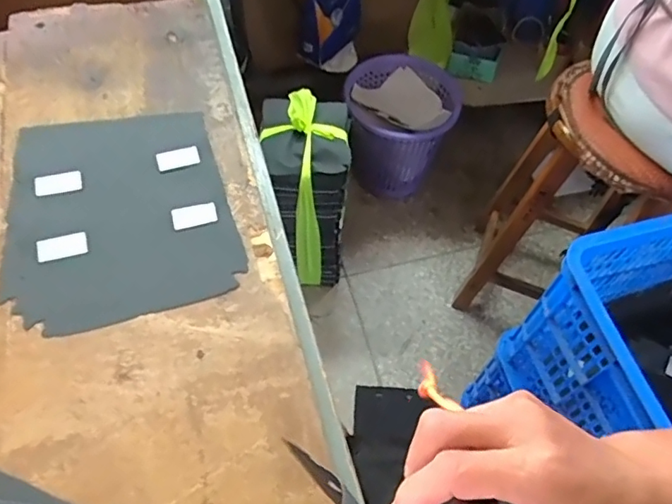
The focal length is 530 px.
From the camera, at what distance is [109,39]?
611mm

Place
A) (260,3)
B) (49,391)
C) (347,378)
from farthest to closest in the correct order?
(260,3) → (347,378) → (49,391)

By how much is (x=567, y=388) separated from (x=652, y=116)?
1.299 feet

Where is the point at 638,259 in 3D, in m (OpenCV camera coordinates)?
(0.441, 0.011, 0.754)

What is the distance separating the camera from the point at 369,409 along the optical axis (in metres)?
1.18

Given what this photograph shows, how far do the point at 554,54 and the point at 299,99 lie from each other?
2.342 feet

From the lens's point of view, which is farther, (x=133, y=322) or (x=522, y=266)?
(x=522, y=266)

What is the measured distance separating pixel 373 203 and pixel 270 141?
0.49 meters

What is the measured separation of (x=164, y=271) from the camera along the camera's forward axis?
44.4 centimetres

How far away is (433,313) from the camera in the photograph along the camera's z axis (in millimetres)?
1307

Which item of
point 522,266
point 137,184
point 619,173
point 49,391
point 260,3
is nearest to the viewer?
point 49,391

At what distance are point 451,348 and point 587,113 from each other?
642 millimetres

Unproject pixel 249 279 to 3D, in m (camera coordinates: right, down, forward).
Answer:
(-0.071, 0.022, 0.445)

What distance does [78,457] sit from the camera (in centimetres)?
36.4

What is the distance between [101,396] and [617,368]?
0.53 m

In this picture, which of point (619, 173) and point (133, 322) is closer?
point (133, 322)

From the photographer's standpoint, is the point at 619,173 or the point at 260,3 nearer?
the point at 619,173

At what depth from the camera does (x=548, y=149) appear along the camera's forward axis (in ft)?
3.63

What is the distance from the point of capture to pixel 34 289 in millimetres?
430

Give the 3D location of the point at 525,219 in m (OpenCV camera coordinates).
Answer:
(0.360, -0.061, 0.993)

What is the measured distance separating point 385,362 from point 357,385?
8.7 centimetres

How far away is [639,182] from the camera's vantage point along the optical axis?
2.456 feet

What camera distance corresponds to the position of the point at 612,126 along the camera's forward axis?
2.595 ft
